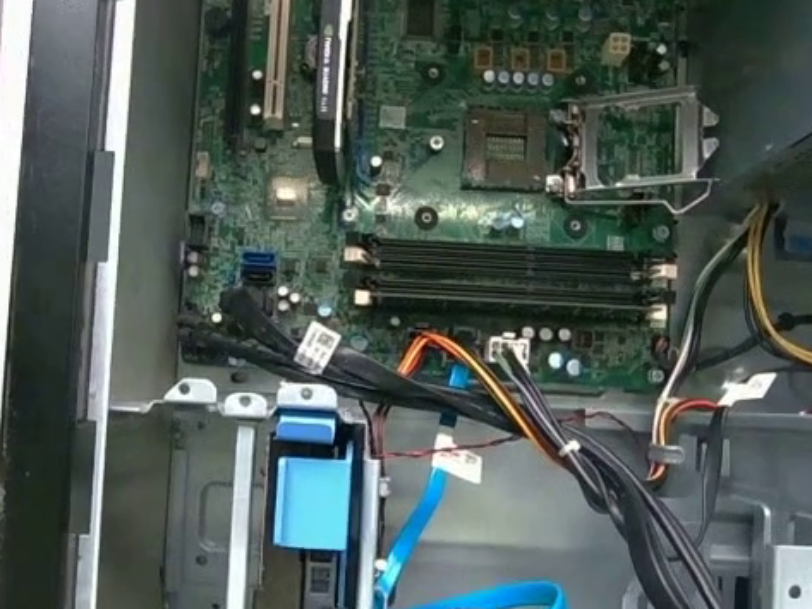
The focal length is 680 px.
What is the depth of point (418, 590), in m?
0.35
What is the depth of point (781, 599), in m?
0.19
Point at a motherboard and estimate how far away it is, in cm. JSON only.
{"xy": [411, 134], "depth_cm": 34.4}
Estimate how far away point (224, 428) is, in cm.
35.4
